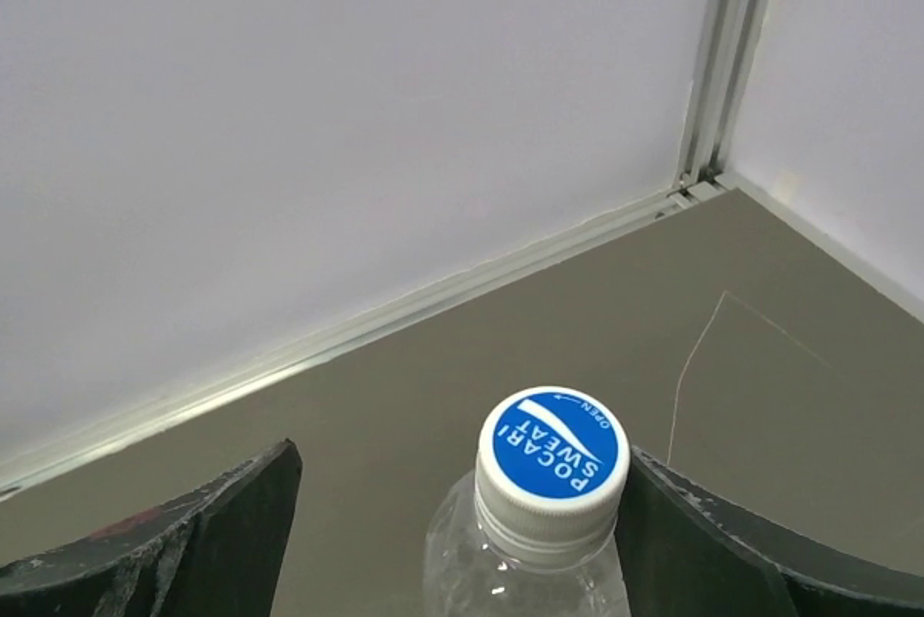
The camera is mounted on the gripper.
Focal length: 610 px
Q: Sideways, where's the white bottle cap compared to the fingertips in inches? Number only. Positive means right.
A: 0.8
